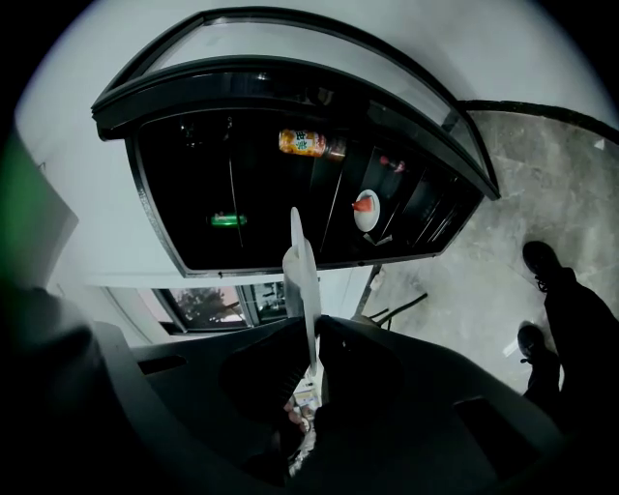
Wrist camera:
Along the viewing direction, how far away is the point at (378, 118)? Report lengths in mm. 159 mm
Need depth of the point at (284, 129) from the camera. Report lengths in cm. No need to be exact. 28 cm
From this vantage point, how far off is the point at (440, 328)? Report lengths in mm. 605 mm
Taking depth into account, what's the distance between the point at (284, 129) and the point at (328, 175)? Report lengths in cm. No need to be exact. 22 cm
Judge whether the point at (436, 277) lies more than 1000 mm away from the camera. No
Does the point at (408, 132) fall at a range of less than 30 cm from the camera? Yes
